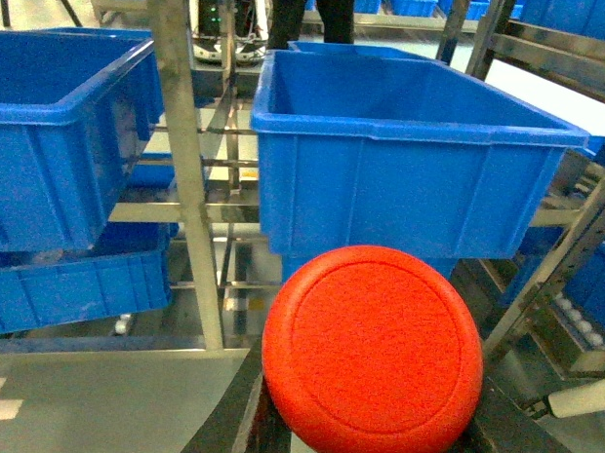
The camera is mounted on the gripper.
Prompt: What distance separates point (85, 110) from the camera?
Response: 409 mm

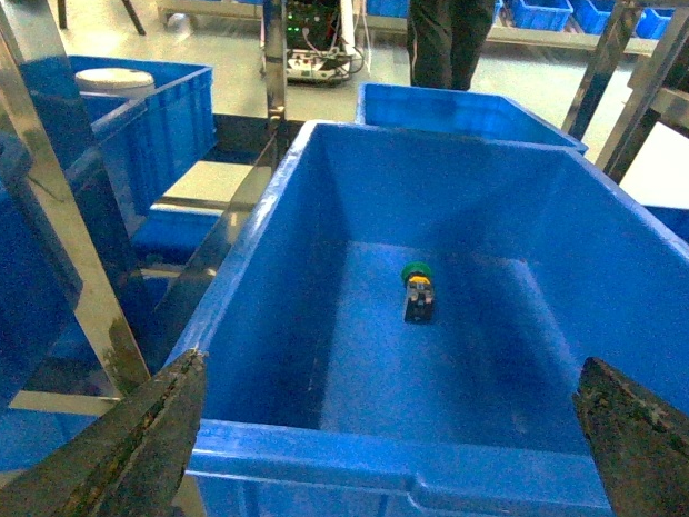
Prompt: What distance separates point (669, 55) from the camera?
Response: 810 mm

